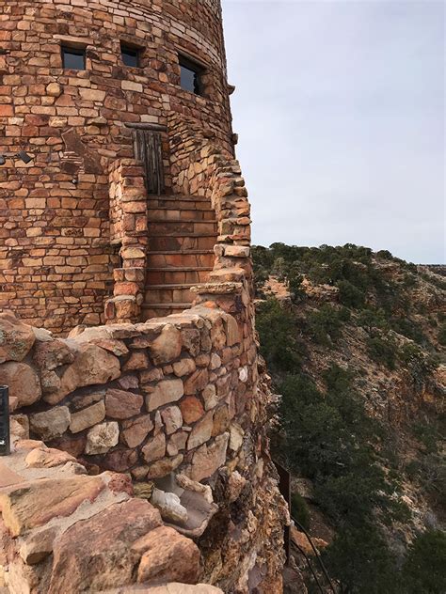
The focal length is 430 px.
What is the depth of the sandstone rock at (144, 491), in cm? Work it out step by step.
Endpoints: (132, 488), (153, 488)
Physical size ≈ 11.3 cm
Size in the image = 153 - 132 = 21 px
Depth = focal length · physical size / size in the image = 430 · 11.3 / 21 = 231.4 cm
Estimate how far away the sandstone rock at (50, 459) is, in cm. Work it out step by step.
Endpoints: (25, 459), (76, 459)
Physical size ≈ 19.9 cm
Size in the image = 76 - 25 = 51 px
Depth = focal length · physical size / size in the image = 430 · 19.9 / 51 = 167.8 cm
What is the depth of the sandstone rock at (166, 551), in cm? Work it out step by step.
Endpoints: (132, 550), (199, 550)
Physical size ≈ 20.4 cm
Size in the image = 199 - 132 = 67 px
Depth = focal length · physical size / size in the image = 430 · 20.4 / 67 = 130.9 cm
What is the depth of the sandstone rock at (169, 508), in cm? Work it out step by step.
Endpoints: (155, 487), (183, 523)
Physical size ≈ 24.3 cm
Size in the image = √((183 - 155)² + (523 - 487)²) = 46 px
Depth = focal length · physical size / size in the image = 430 · 24.3 / 46 = 227.2 cm
